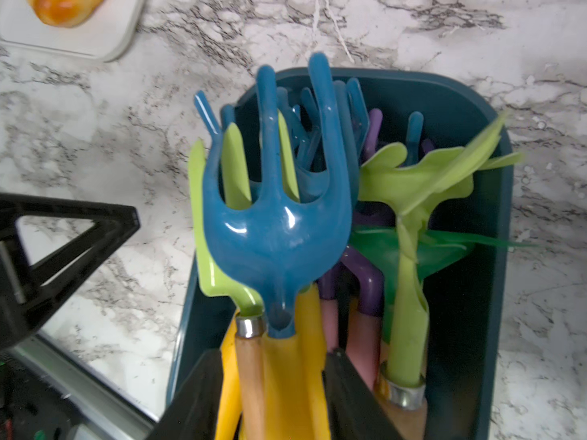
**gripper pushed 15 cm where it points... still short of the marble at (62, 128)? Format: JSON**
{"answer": true}

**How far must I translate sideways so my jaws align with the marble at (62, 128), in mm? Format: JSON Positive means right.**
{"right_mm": -239}

